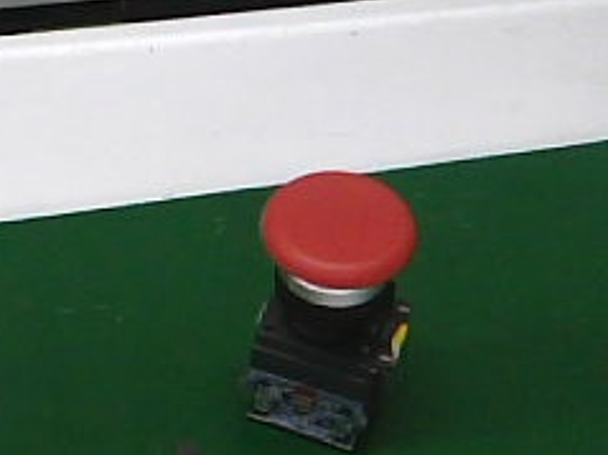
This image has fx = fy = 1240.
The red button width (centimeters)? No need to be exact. 4 cm
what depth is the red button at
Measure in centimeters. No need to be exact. 30 cm
